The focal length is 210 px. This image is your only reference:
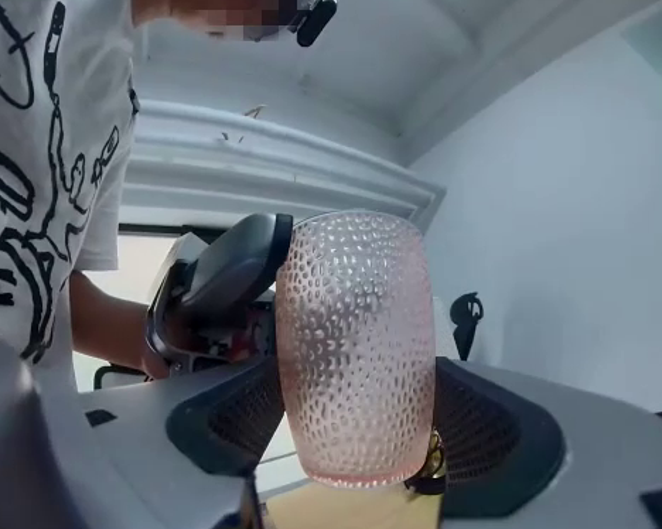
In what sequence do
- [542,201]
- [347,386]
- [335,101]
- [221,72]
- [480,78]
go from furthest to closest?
[335,101], [221,72], [480,78], [542,201], [347,386]

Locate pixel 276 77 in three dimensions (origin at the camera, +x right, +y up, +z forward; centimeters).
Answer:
(-57.1, 178.8, 163.6)

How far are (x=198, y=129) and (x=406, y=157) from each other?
1959 mm

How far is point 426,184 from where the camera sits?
5.066ft

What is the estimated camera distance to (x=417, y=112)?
189.9 centimetres

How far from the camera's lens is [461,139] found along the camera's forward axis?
1458 mm

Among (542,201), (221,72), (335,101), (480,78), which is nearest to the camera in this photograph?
(542,201)

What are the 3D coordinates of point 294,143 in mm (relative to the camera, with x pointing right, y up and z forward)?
(-210, 664, 1081)

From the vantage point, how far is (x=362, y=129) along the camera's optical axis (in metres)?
2.025

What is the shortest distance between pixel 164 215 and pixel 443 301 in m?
2.204

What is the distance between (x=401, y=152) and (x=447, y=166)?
72.3 centimetres

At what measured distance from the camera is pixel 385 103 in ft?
6.605

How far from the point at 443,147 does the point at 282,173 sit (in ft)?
4.796

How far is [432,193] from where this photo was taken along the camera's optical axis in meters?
1.675

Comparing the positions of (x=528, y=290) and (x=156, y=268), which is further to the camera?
(x=156, y=268)

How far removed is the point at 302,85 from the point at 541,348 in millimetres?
2998

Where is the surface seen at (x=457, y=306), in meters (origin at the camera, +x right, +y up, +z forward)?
(0.676, -0.232, 1.023)

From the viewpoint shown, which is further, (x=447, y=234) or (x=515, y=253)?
(x=447, y=234)

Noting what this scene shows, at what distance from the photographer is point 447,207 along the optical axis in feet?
5.373

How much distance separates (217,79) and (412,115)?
2.003m

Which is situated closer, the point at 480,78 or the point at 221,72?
the point at 480,78

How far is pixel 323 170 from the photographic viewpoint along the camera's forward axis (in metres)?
1.326

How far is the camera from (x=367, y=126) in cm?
206.6
